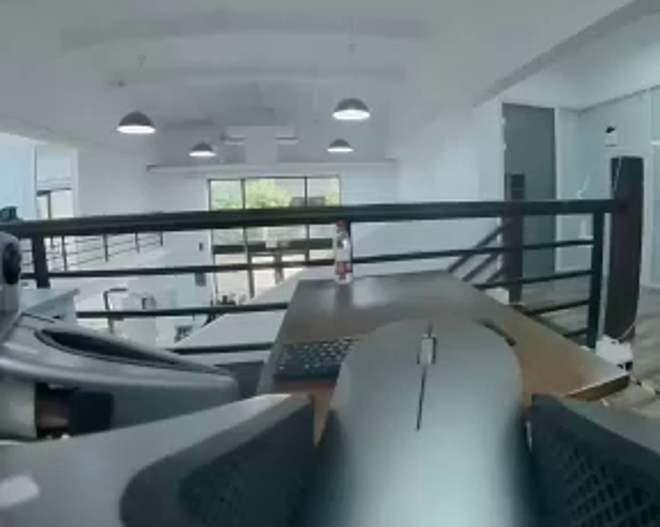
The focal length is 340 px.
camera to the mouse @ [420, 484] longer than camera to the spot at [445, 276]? no
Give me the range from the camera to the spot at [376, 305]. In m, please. I'd estimate 0.985 m.
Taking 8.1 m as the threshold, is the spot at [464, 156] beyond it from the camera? no
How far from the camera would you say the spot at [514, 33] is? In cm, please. About 226.3 cm from the camera.
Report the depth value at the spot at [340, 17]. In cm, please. 394.4 cm, roughly.
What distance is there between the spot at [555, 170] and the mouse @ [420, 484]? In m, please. Roughly 4.993 m.
